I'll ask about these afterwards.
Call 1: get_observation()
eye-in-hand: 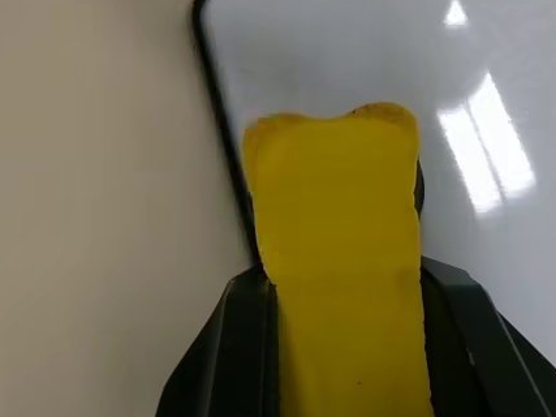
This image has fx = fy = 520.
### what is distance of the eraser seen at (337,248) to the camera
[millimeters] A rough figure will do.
roughly 84 millimeters

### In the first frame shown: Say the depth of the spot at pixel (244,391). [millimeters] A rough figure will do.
roughly 63 millimeters

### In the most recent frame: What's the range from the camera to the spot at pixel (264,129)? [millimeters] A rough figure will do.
roughly 94 millimeters

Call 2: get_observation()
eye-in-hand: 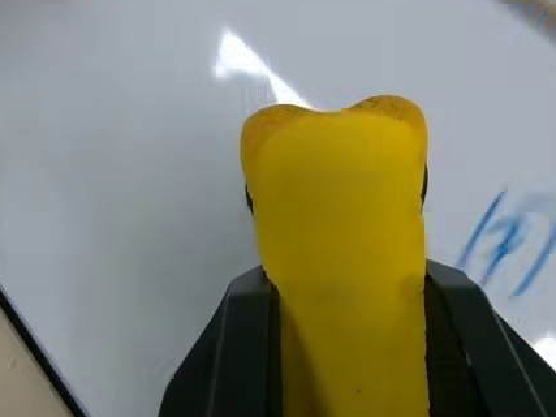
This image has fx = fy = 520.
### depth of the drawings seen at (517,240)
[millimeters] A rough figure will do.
roughly 167 millimeters

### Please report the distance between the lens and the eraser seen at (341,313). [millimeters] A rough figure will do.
roughly 81 millimeters

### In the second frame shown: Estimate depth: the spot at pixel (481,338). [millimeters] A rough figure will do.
roughly 69 millimeters

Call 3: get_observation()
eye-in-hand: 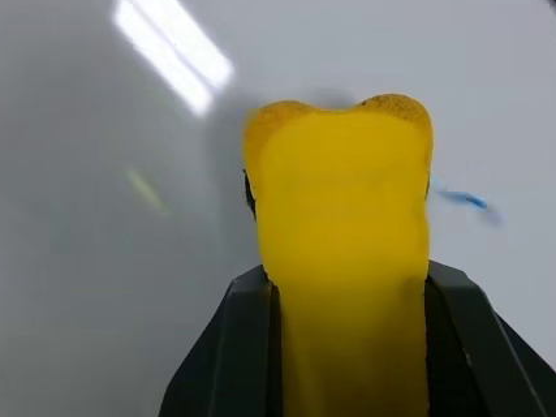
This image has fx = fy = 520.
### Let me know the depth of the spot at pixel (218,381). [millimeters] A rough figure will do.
roughly 66 millimeters

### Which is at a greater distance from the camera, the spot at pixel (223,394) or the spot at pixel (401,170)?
the spot at pixel (401,170)

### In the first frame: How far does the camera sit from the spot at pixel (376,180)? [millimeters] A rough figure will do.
roughly 88 millimeters

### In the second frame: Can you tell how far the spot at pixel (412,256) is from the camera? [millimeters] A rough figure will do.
roughly 85 millimeters

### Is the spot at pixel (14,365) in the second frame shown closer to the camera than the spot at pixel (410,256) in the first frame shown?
no

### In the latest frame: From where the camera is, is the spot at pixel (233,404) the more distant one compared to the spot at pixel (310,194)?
no

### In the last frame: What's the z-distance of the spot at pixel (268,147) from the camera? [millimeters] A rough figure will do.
roughly 90 millimeters

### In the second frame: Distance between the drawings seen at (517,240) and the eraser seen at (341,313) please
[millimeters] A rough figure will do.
roughly 111 millimeters

